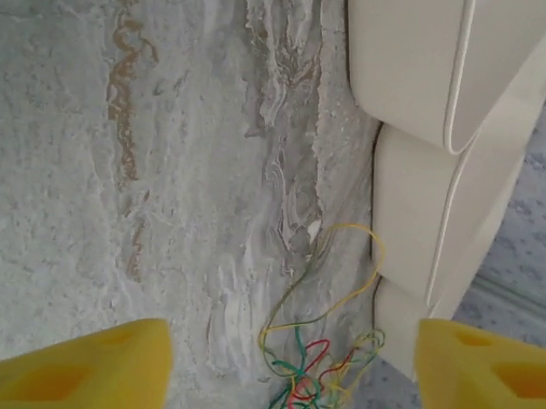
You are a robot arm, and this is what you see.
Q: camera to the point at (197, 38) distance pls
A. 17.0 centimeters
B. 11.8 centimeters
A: A. 17.0 centimeters
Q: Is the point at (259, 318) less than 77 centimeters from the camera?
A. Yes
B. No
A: A. Yes
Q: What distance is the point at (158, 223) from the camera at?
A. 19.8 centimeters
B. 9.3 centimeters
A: A. 19.8 centimeters
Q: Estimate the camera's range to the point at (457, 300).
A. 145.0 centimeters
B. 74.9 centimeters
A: B. 74.9 centimeters
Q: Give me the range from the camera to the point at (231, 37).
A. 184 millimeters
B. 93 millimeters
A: A. 184 millimeters
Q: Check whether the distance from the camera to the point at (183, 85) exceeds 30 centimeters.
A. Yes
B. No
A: B. No
